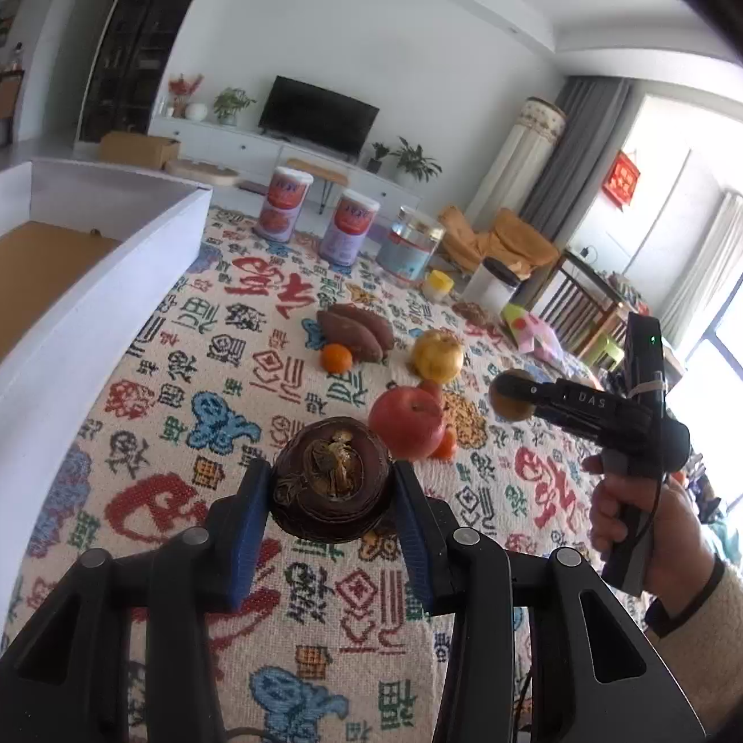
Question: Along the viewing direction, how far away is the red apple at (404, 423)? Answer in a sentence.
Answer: Along the camera's viewing axis, the red apple at (404, 423) is 276 mm out.

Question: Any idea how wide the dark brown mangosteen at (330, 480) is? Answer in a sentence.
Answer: Width-wise, the dark brown mangosteen at (330, 480) comes in at 41 mm.

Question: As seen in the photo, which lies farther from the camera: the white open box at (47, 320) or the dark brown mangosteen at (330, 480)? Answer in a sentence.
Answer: Between the white open box at (47, 320) and the dark brown mangosteen at (330, 480), the one lying at greater depth is the white open box.

